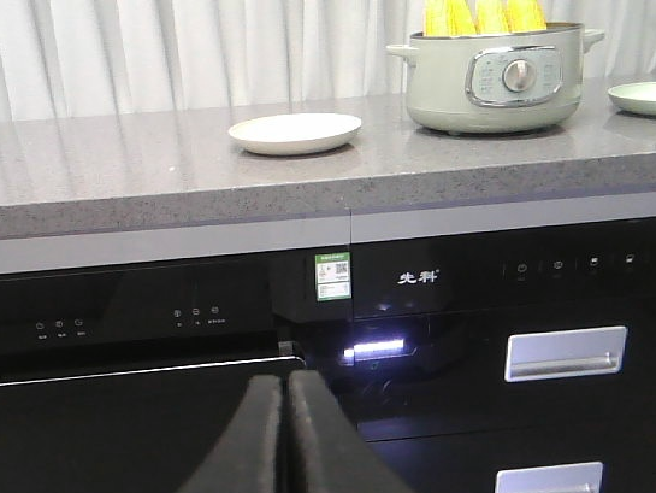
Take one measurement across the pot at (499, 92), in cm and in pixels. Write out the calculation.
Physical size ~ 12.3 cm
Edge pixels: (495, 35), (502, 132)
Size in the image = sqrt((502 - 495)**2 + (132 - 35)**2) = 97 px
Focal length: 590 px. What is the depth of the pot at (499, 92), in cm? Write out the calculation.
Distance from the camera = focal length * physical size / size in the image = 590 * 12.3 / 97 = 74.8 cm
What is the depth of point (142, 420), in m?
0.824
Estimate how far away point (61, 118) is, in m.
1.276
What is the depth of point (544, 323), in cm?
81.1
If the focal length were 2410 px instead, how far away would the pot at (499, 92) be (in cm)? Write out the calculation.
Distance from the camera = focal length * physical size / size in the image = 2410 * 12.3 / 97 = 305.6 cm
